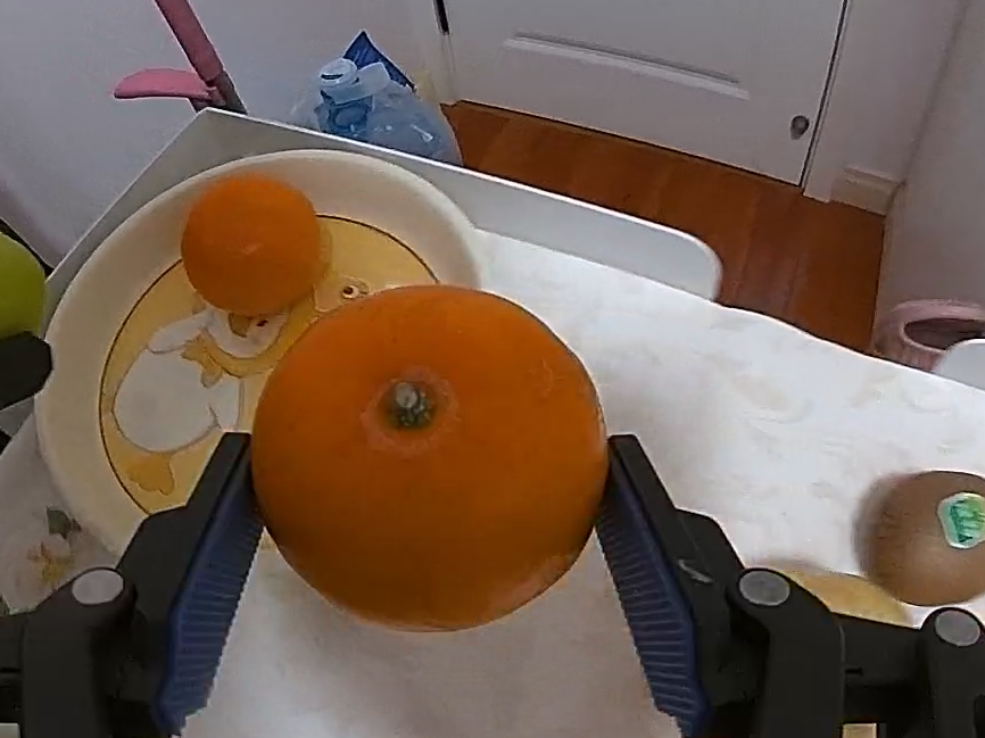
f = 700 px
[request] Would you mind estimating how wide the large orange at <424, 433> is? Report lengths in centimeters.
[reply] 5.4 centimeters
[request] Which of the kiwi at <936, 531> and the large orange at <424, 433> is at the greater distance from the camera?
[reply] the kiwi
